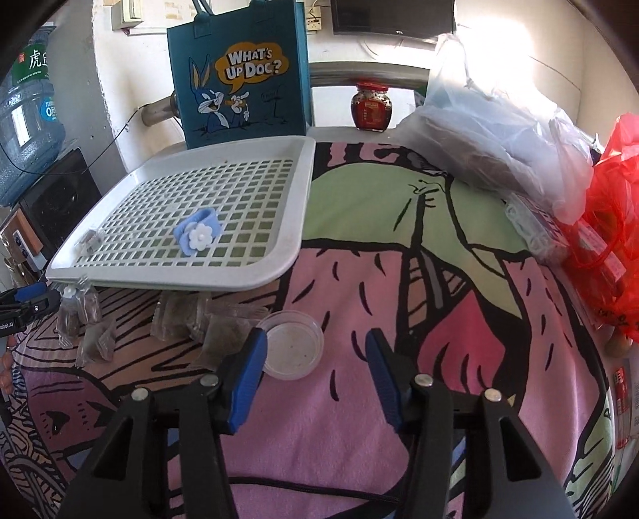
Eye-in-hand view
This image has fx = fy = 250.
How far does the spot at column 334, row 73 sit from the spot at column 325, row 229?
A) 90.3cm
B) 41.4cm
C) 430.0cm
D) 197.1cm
B

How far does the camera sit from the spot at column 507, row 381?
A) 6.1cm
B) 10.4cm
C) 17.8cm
B

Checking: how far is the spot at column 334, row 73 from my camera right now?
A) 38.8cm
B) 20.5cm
A

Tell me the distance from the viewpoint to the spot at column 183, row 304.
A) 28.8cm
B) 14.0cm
B

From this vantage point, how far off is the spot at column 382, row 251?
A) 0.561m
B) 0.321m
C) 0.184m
C

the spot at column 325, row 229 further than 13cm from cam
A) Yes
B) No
A

